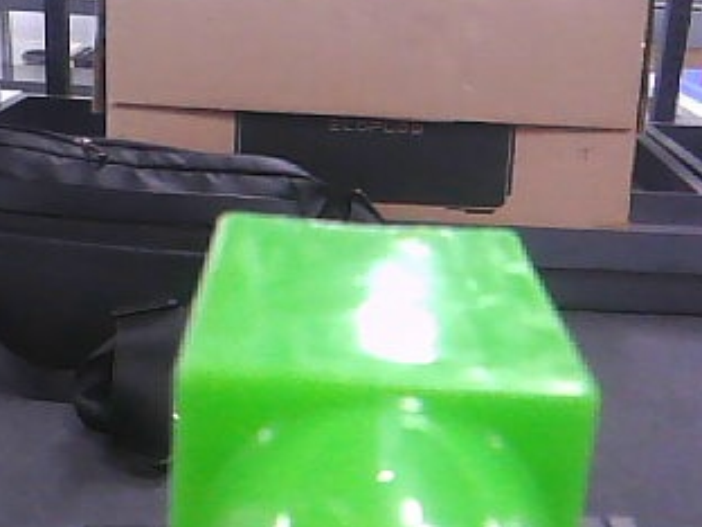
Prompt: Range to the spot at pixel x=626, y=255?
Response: 95.4 cm

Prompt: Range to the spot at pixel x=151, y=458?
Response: 67.2 cm

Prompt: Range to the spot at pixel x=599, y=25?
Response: 92.7 cm

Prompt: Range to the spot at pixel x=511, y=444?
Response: 8.2 cm

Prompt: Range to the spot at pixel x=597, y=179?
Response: 96.3 cm

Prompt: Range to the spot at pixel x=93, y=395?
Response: 69.5 cm

